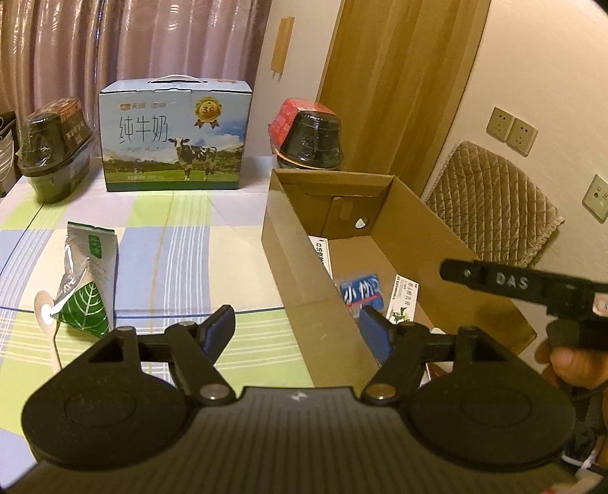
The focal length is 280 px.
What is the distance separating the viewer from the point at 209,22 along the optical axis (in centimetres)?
99.1

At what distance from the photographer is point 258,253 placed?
1.413 ft

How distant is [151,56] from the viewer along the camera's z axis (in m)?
1.020

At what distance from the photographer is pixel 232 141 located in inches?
18.98

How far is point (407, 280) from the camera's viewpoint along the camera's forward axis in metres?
0.406

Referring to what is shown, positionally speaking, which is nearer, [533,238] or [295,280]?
[295,280]

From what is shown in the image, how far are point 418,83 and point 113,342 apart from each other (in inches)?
34.52

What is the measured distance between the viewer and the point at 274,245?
37.6 centimetres

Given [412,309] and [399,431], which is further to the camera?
[412,309]

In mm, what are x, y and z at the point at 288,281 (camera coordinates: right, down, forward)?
(-12, 47, 334)

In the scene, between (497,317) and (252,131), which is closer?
(497,317)

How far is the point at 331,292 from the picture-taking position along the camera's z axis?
228 mm

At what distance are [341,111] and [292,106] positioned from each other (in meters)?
0.226

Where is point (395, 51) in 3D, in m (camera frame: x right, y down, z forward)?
(0.255, -0.503, 0.594)

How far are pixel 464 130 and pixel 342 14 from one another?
54.1cm

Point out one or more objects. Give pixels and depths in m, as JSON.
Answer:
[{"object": "cardboard box", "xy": [304, 289], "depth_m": 0.286}, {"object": "checked cloth", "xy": [182, 258], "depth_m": 0.387}, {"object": "cow", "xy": [197, 155], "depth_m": 0.477}]

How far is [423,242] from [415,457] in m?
0.395

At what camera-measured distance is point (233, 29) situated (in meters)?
1.035
